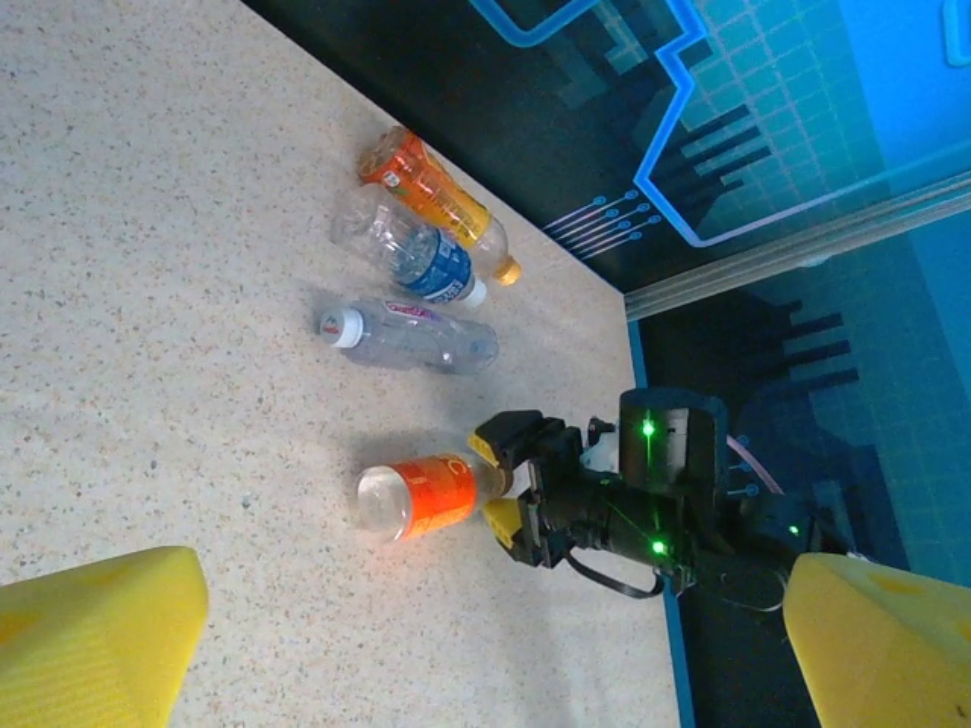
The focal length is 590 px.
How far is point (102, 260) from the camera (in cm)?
35.8
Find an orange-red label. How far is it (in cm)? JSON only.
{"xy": [440, 481], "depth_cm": 46.2}
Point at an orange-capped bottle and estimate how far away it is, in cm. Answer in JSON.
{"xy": [399, 163], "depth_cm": 53.3}
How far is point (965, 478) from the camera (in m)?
0.70
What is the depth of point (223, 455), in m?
0.39
